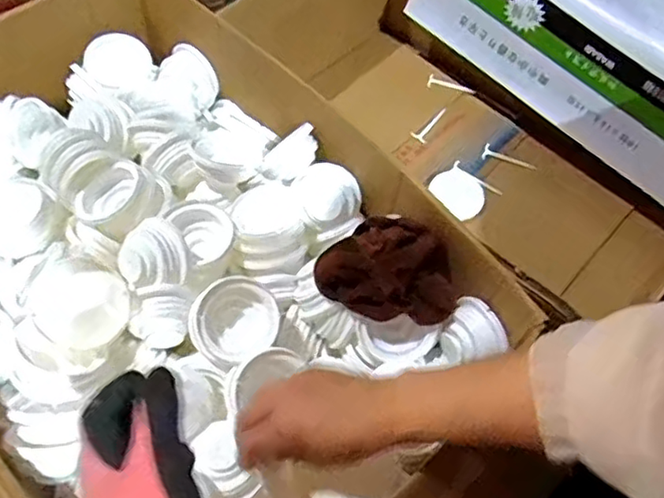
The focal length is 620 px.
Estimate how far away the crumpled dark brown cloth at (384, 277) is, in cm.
61.4
